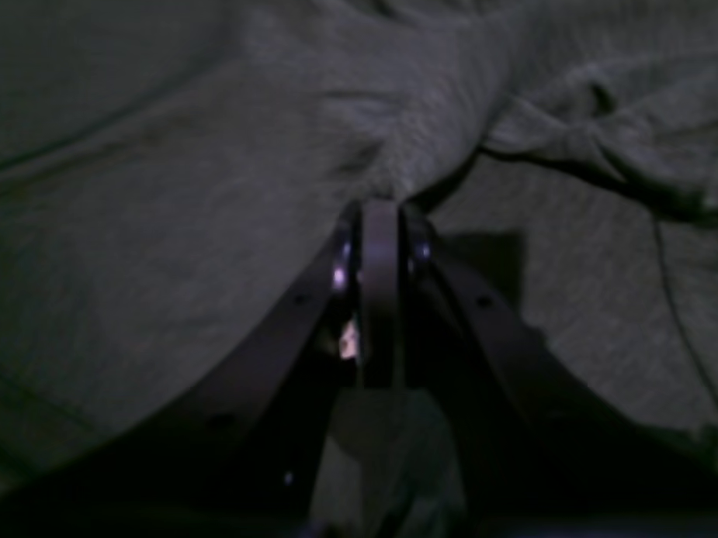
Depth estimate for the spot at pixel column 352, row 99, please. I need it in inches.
6.2 inches.

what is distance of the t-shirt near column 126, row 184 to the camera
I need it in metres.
0.207 metres.

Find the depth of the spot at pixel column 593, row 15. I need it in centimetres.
12.3 centimetres.

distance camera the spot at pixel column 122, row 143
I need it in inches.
8.0 inches.

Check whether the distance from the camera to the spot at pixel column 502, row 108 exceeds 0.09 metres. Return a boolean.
True

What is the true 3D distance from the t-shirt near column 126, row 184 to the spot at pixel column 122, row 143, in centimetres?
1.9 centimetres.

